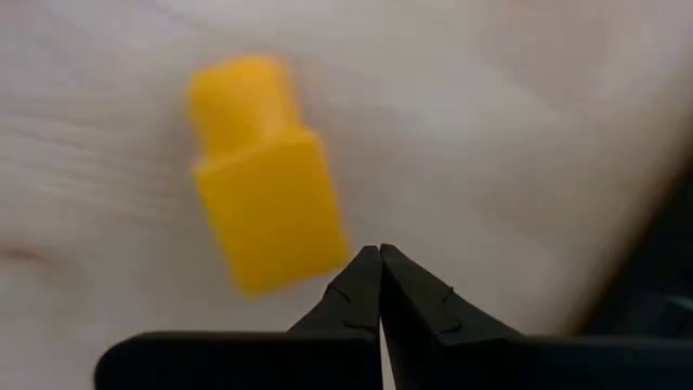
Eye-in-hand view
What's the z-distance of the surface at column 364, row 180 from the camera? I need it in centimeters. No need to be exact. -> ~12 cm
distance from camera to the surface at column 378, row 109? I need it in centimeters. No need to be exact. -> ~12 cm
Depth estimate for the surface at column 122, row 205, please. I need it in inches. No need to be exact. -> ~4 in
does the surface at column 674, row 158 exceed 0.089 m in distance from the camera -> Yes
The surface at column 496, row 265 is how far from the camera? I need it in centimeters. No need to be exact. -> ~15 cm
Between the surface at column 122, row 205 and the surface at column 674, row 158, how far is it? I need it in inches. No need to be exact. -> ~9 in
